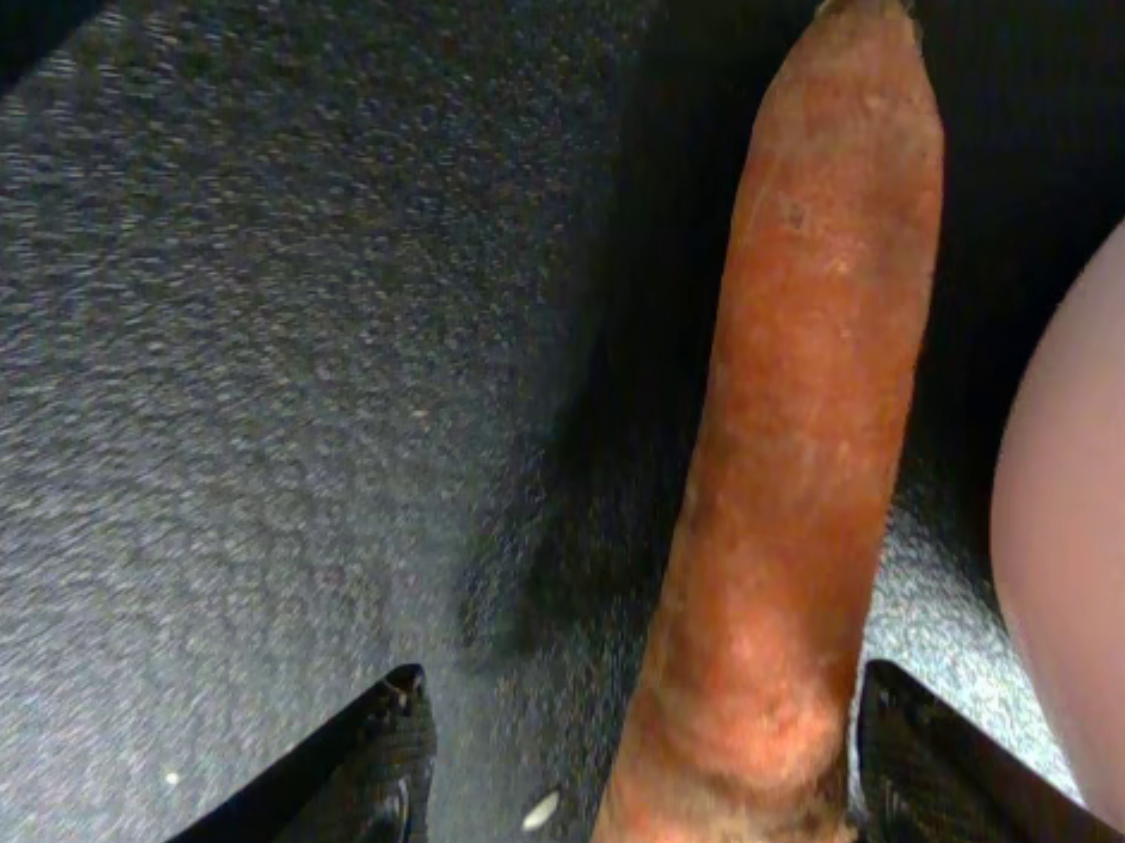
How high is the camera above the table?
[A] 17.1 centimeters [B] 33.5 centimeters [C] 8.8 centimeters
[C]
